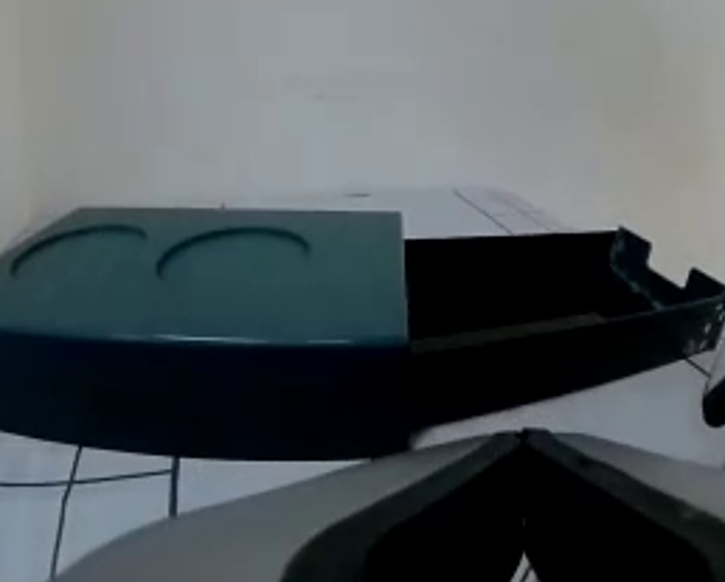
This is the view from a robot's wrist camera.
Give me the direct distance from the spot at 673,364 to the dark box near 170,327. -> 27.7 cm
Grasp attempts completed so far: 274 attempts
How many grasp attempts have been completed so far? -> 274 attempts
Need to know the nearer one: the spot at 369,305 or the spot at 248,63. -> The spot at 369,305
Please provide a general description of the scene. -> A dark teal box-like object rests on a white surface marked with dark lines, with a pale background behind it. The left part has a flat top with two curved recesses, while the right part is open and black inside. The gripper's jaws are visible at the bottom of the view.
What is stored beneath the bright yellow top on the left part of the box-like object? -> The top is dark teal rather than yellow, and what lies beneath it cannot be seen.
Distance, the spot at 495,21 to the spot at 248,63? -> 32.2 cm
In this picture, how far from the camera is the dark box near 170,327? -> 17.6 cm
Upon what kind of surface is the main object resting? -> A white surface with dark lines
